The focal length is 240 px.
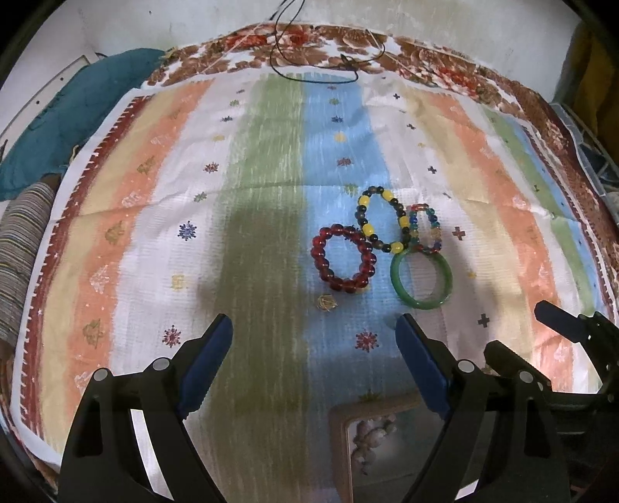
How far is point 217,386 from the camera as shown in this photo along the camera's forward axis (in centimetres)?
17.6

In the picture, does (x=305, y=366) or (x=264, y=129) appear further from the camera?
(x=264, y=129)

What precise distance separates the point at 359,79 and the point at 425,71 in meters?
0.273

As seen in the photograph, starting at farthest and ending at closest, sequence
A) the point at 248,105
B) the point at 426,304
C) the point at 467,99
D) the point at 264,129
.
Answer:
1. the point at 467,99
2. the point at 248,105
3. the point at 264,129
4. the point at 426,304

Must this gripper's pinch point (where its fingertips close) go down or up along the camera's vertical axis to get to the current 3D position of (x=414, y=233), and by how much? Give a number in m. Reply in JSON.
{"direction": "up", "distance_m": 0.060}

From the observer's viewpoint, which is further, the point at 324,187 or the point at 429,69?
the point at 429,69

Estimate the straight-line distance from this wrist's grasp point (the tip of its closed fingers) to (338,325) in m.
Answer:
0.092

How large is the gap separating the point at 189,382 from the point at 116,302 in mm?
226

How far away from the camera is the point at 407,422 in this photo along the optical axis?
170 mm

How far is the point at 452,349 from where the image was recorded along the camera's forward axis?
203mm

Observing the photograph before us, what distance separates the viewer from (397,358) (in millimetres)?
201

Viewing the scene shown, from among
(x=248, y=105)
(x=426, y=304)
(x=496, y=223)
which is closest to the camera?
(x=426, y=304)

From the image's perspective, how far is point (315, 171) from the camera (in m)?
0.298

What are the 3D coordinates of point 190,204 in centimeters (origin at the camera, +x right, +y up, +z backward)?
(-15.3, 6.3, -26.4)

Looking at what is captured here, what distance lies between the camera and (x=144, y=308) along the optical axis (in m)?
0.202

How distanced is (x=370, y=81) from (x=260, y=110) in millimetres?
287

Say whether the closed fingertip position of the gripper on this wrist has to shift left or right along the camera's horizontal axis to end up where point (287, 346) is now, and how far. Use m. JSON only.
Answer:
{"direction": "left", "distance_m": 0.023}

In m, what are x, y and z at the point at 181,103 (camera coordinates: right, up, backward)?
(-0.290, 0.334, -0.382)

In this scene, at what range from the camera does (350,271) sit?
0.239m

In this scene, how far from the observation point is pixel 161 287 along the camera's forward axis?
0.215 metres

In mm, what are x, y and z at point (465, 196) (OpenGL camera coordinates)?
(226, 87, -293)

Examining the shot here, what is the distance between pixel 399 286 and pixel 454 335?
0.276ft

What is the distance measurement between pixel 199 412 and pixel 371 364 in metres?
0.166

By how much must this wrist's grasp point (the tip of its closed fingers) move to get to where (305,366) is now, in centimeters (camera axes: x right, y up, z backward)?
(-0.7, -6.3, -6.3)

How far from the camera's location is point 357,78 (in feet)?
1.465

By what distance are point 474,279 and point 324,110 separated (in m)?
0.360
